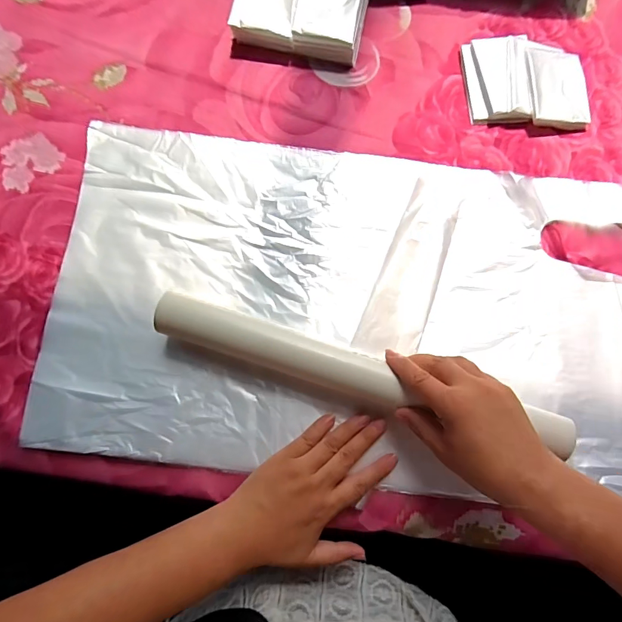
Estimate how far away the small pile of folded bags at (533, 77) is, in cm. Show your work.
Edges: (464, 82), (586, 83)
Real size ~ 12.5 cm
Size in pixels = sqrt((586 - 464)**2 + (83 - 82)**2) = 122 px
Focal length ~ 400 px
Depth = focal length * real size / size in pixels = 400 * 12.5 / 122 = 41.0 cm
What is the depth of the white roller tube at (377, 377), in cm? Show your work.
Edges: (154, 311), (576, 446)
Real size ~ 37.6 cm
Size in pixels = sqrt((576 - 154)**2 + (446 - 311)**2) = 443 px
Depth = focal length * real size / size in pixels = 400 * 37.6 / 443 = 34.0 cm
